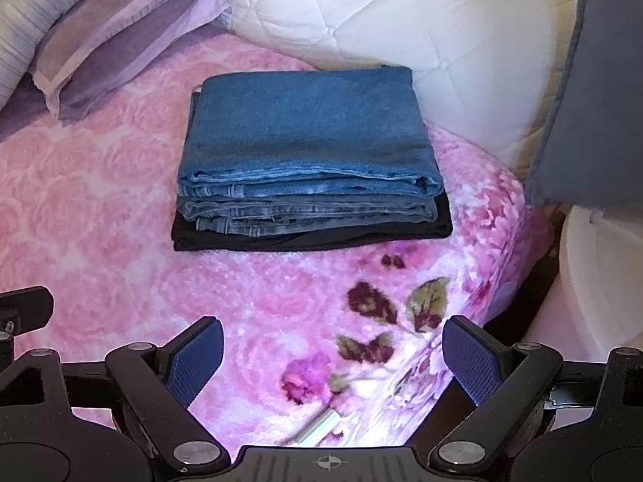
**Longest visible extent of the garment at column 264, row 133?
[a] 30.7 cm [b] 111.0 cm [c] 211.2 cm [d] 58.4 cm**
a

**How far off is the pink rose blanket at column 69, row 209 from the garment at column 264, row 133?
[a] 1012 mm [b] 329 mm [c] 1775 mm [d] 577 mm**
b

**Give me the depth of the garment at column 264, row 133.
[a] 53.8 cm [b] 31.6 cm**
a

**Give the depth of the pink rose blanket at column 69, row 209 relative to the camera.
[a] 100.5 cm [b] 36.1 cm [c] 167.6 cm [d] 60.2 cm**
d

